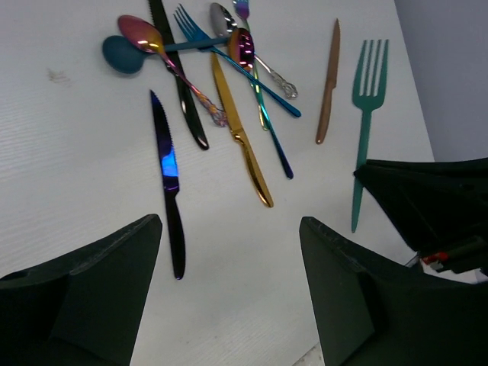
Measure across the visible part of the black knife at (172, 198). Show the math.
Real size ≈ 19.8 cm
Edges: (159, 101), (183, 275)
Size in the image = √((183 − 159)² + (275 − 101)²) = 176 px
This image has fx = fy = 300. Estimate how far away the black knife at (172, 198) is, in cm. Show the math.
Depth = focal length × real size / size in the image = 300 × 19.8 / 176 = 33.8 cm
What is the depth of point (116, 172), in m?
0.310
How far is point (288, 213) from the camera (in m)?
0.420
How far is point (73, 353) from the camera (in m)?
0.076
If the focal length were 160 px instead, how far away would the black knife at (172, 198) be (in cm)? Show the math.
Depth = focal length × real size / size in the image = 160 × 19.8 / 176 = 18.0 cm
